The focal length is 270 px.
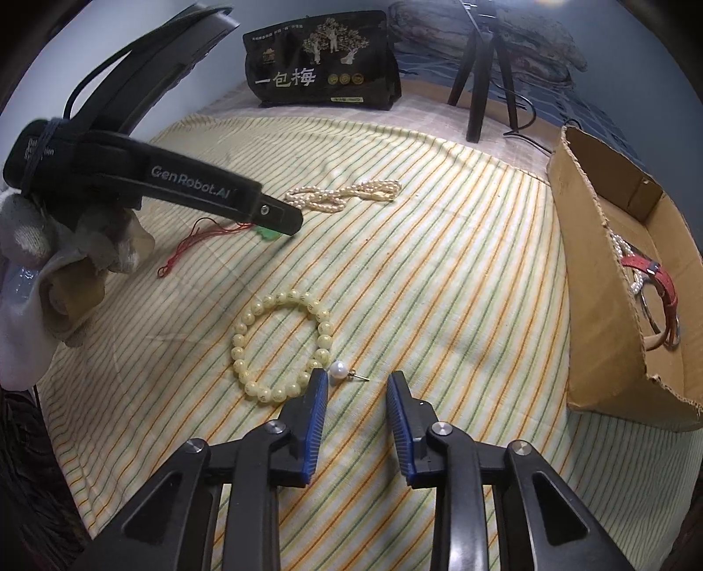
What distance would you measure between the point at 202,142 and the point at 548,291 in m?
0.430

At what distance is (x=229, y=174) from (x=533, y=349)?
172 mm

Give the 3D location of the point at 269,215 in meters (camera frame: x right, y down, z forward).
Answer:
(-0.047, -0.051, 0.142)

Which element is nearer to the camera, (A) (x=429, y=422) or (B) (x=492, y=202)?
(A) (x=429, y=422)

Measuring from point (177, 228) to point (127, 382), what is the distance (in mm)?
139

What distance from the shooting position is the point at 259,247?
0.575 feet

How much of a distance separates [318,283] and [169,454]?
138mm

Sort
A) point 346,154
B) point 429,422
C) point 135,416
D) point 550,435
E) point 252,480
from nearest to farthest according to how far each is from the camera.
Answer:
point 252,480
point 429,422
point 550,435
point 135,416
point 346,154

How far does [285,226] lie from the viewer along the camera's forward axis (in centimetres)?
15.9

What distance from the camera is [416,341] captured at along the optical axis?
0.135m

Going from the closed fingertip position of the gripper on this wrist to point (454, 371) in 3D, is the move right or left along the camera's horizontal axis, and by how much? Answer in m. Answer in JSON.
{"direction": "right", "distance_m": 0.050}

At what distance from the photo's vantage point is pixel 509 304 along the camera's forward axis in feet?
0.459

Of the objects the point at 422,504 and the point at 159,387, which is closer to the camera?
the point at 422,504

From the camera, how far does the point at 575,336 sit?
11.8cm

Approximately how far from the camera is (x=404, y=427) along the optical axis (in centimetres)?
7.8

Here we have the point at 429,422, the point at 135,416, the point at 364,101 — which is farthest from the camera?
the point at 364,101

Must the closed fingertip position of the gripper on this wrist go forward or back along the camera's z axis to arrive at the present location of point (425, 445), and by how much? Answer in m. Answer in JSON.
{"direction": "back", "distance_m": 0.060}

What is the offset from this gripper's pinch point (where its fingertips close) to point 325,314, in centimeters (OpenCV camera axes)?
(-1.6, -3.2, 1.6)

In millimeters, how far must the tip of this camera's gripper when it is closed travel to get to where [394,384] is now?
27

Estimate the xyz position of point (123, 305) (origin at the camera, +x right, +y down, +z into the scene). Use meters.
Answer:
(-0.192, 0.000, 0.166)

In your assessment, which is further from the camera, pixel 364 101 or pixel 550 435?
pixel 364 101

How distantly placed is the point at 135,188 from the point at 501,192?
243 millimetres

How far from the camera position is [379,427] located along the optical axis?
11.7 cm

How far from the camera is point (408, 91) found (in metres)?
0.337

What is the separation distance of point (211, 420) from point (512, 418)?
0.514 feet

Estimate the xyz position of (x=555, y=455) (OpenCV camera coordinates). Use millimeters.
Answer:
(107, 79, 96)

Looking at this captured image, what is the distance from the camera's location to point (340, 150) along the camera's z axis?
23.0cm
